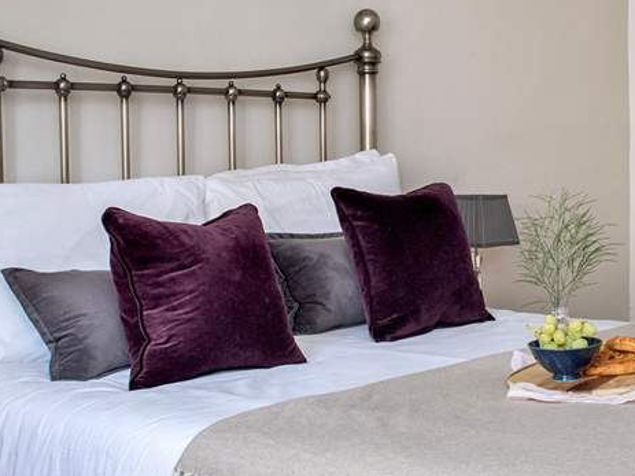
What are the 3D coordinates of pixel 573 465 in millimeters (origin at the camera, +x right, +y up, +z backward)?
(365, -324, -1579)

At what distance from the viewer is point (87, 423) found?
7.04ft

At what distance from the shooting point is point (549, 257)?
376cm

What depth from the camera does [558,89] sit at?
178 inches

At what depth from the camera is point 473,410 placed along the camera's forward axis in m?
1.96

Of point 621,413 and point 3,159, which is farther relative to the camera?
point 3,159

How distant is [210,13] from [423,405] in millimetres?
1734

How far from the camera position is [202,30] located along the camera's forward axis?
11.0ft

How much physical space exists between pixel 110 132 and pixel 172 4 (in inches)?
16.7

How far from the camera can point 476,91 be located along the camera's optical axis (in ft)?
13.7

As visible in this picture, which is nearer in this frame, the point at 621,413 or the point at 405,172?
the point at 621,413

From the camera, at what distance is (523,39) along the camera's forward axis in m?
4.36

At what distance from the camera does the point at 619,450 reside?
1632 mm

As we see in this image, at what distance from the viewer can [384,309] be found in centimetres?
284

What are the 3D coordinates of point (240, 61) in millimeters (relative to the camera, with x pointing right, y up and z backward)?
(-232, 543, -3447)

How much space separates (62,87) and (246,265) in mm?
816

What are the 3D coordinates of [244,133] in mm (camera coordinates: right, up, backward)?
(-221, 323, -3485)

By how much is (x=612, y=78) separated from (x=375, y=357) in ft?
8.74

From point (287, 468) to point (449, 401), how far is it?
0.39 metres

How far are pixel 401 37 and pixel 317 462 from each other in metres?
2.42

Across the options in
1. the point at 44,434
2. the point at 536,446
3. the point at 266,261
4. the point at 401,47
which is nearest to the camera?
the point at 536,446

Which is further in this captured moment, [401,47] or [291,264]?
[401,47]

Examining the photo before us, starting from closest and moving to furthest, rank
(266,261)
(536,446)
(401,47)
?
(536,446) → (266,261) → (401,47)
